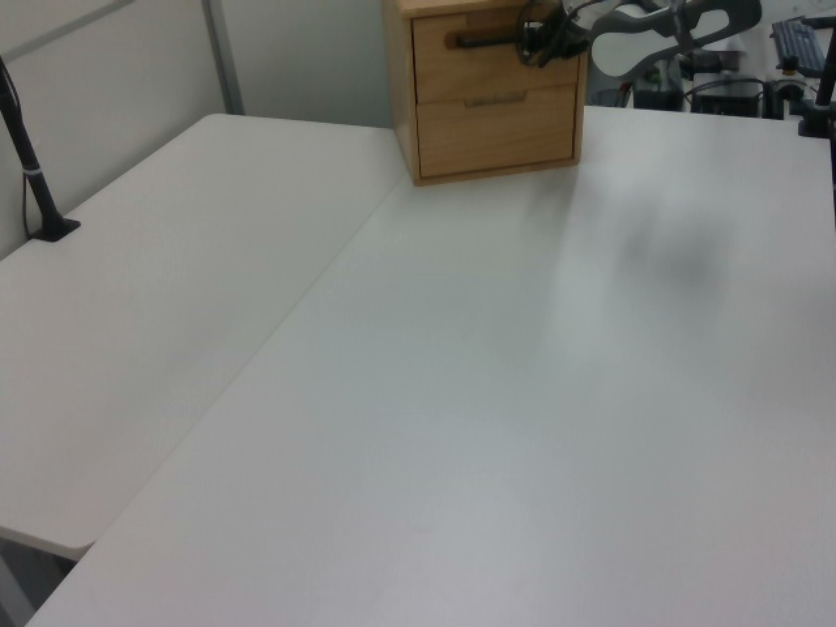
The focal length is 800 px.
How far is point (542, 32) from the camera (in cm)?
133.5
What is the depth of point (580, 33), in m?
1.29
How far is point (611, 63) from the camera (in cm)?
114.6
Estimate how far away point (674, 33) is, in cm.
106.7
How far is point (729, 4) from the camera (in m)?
1.00
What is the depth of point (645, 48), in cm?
110.6
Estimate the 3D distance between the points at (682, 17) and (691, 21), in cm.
1.4
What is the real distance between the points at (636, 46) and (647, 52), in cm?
1.7
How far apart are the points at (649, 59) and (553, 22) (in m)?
0.24
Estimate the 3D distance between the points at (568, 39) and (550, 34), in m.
0.04
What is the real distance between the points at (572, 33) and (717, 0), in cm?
31.7
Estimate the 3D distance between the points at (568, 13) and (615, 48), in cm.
16.7
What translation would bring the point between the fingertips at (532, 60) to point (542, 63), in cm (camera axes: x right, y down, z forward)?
1.8, 0.7, -0.7
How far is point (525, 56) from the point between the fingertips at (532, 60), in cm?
3.0
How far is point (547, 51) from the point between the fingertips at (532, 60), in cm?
3.5
